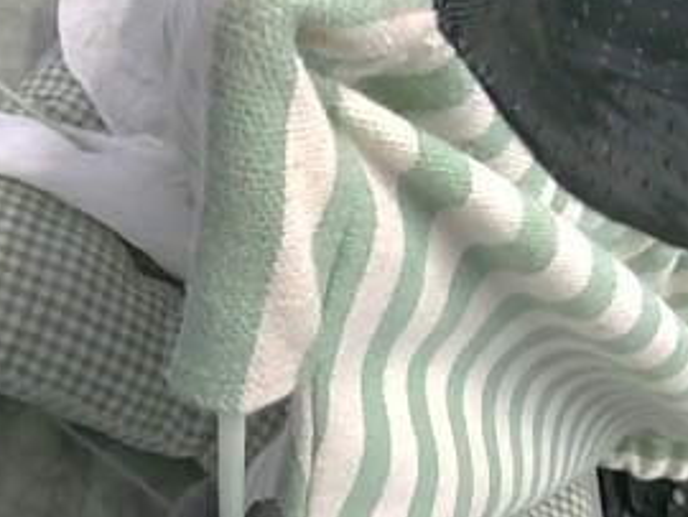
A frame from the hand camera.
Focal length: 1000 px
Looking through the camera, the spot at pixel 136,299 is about 15 inches away.
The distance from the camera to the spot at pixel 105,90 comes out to 17 inches.
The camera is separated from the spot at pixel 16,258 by 14 inches.
